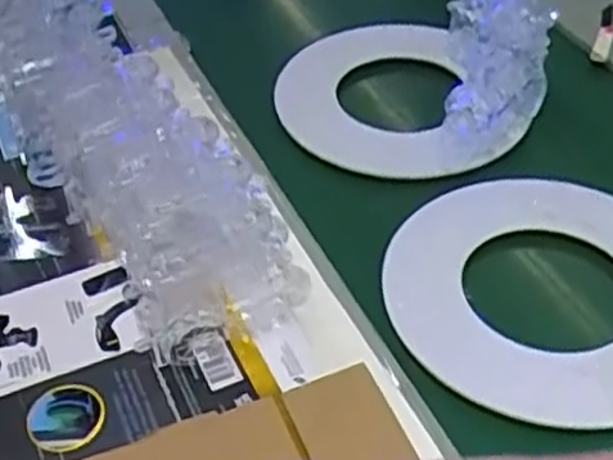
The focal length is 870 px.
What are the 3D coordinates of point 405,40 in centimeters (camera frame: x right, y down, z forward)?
(8.1, -15.6, 72.2)

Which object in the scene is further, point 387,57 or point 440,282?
point 387,57

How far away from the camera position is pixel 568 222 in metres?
0.58

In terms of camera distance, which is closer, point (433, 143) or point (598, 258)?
point (598, 258)

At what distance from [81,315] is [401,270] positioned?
7.92 inches

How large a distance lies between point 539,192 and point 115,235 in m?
0.29

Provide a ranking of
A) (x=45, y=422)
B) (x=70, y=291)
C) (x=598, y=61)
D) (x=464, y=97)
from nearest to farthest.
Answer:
(x=45, y=422)
(x=70, y=291)
(x=464, y=97)
(x=598, y=61)

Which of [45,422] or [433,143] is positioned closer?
[45,422]

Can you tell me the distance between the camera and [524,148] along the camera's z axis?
2.100 ft

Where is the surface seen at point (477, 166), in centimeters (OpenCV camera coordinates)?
(12.0, -4.5, 62.4)

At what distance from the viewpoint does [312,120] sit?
63.3cm

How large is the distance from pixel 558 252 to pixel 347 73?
0.23 meters

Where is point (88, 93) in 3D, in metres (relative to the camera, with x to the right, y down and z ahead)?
(-0.137, -0.086, 0.535)

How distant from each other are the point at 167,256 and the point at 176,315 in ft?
0.14

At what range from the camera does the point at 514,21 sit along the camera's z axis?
584 mm

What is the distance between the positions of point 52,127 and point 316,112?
0.19 m

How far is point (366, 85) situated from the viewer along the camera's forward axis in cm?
71.7

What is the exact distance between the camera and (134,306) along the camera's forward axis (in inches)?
20.15

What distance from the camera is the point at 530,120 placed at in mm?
642

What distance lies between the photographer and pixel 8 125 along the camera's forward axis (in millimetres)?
656

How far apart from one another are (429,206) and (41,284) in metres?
0.26

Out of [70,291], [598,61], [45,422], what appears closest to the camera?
[45,422]

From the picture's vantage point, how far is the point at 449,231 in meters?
0.57
